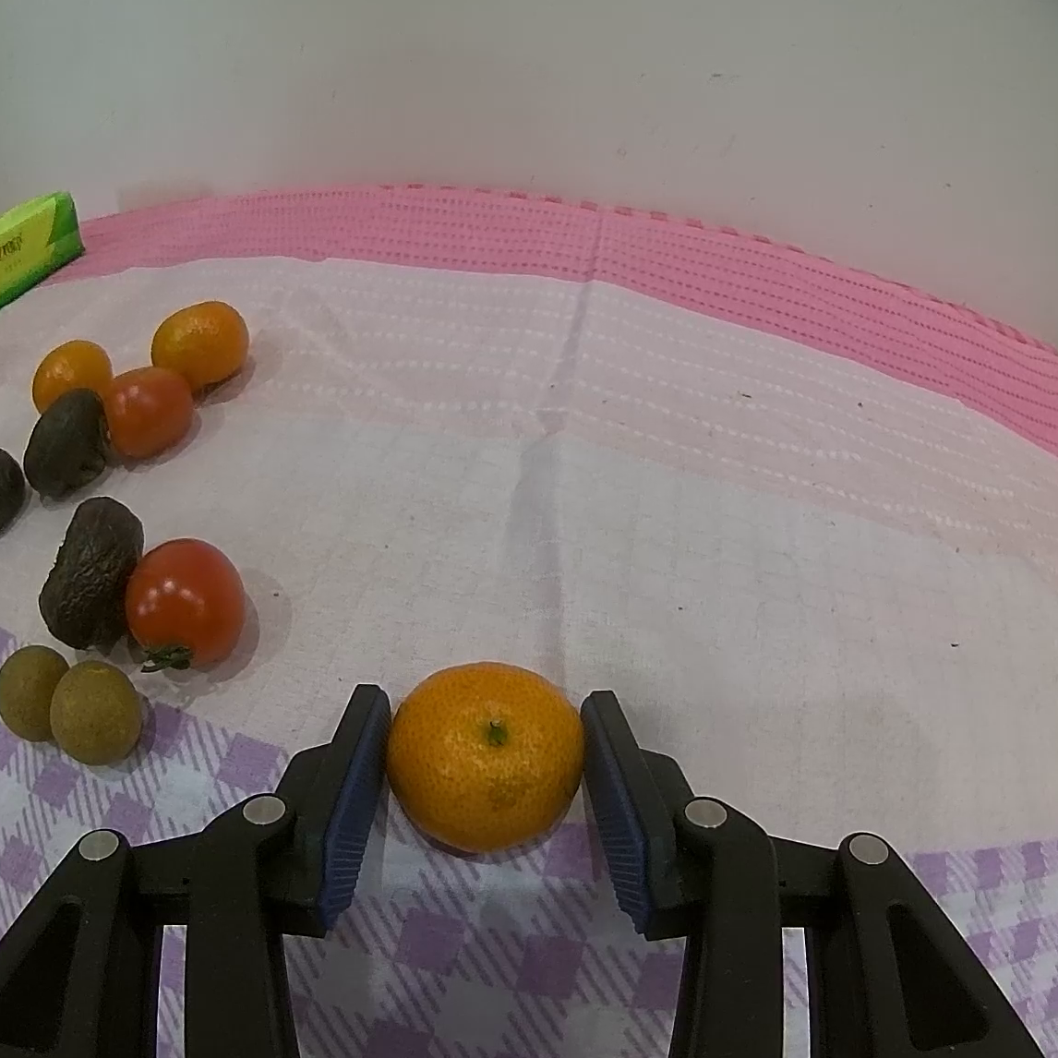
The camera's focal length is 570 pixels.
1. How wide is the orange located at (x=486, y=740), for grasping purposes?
3.7 cm
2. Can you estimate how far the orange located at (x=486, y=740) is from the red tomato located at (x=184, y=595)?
7.3 cm
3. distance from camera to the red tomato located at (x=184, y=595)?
11.4 cm
